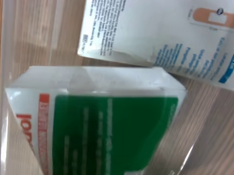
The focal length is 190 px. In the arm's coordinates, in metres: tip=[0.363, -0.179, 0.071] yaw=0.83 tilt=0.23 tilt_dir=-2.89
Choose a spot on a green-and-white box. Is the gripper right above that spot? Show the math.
Green-and-white box: pixel (100, 143)
Spot straight below the gripper: (112, 112)
Gap right in the picture ~ 0.008 m (measured parallel to the ground, though from here the point appears left of the landing spot)
Gap up in the picture ~ 0.030 m (measured parallel to the ground, though from here the point appears below the landing spot)
Picture right, in the arm's axes = (cos(yaw), sin(yaw)) = (cos(0.83), sin(0.83)) = (0.675, 0.738)
Picture up, in the arm's axes = (-sin(yaw), cos(yaw)) = (-0.738, 0.675)
Move = gap right * picture right + gap up * picture up = 0.008 * (0.675, 0.738) + 0.030 * (-0.738, 0.675) = (-0.017, 0.026) m
New position = tip + move = (0.363, -0.179) + (-0.017, 0.026) = (0.346, -0.153) m
Length of the move = sqrt((-0.017)**2 + 0.026**2) = 0.031 m
Lined up (within 0.02 m)? 0.031 >= 0.02, so no
